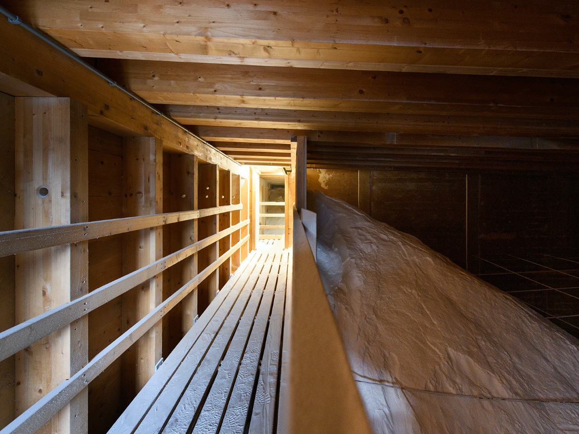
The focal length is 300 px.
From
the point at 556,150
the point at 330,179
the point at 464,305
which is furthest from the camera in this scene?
the point at 330,179

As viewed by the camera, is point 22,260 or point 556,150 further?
point 556,150

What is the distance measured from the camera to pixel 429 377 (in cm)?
149

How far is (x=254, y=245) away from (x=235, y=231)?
5.52ft

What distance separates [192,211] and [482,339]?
2.76 m

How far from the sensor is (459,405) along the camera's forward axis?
4.58 feet

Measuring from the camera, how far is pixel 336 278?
2181 mm

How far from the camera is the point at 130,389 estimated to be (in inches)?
104

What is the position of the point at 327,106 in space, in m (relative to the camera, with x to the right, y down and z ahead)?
(0.32, -0.91, 2.47)

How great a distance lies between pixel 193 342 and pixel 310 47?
216cm

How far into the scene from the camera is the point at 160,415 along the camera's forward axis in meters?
1.61

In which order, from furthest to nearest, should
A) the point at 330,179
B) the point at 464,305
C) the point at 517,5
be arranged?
the point at 330,179, the point at 464,305, the point at 517,5

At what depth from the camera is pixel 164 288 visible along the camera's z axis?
132 inches

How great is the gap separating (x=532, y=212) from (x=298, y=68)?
28.2ft

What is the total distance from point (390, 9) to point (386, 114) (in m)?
1.59

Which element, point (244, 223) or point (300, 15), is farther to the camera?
point (244, 223)

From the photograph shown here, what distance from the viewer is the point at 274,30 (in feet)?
4.89

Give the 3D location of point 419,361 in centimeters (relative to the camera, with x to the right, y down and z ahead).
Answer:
(69, 77, 155)

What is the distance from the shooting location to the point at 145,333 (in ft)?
8.15

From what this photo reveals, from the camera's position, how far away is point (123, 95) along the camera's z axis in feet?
7.18

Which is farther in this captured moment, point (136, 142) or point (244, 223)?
point (244, 223)

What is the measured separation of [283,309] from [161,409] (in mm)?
1393

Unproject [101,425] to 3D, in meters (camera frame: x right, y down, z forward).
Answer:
(-1.38, 1.56, 2.40)
